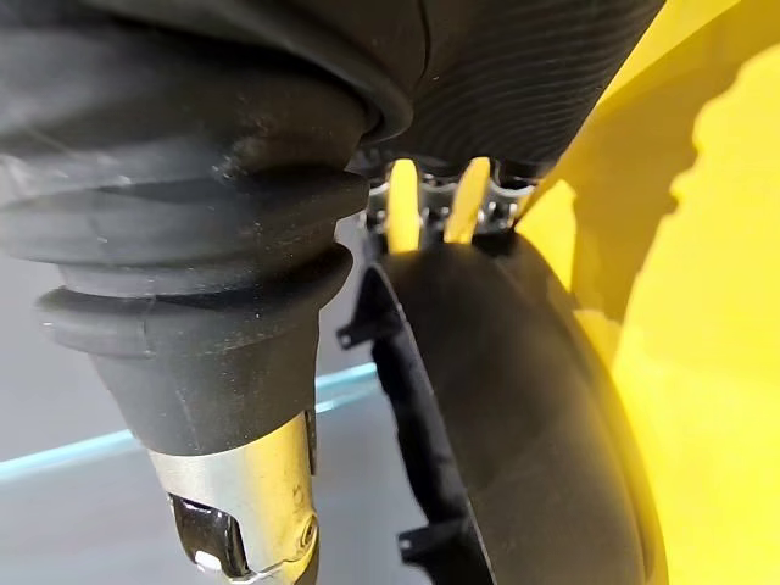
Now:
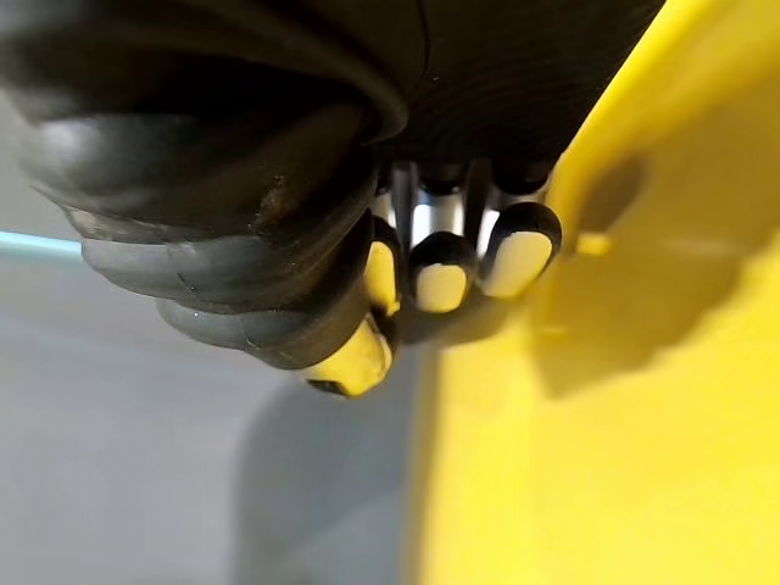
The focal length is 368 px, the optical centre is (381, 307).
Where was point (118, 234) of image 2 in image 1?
on the gripper
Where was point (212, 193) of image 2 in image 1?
on the gripper
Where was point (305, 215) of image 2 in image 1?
on the gripper
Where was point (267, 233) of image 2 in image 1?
on the gripper
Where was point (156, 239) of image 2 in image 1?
on the gripper
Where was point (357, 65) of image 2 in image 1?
on the gripper
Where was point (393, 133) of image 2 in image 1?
on the gripper
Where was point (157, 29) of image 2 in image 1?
on the gripper
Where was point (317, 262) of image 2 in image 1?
on the gripper
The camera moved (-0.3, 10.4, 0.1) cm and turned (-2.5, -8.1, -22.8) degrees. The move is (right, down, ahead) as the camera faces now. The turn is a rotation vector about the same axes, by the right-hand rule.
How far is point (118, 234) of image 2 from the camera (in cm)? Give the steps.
Same point in image 1: it moves with the camera, so can't triangulate
Depth ≈ 6.0 cm
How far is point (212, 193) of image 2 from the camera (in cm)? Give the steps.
Same point in image 1: it moves with the camera, so can't triangulate
Depth ≈ 5.1 cm
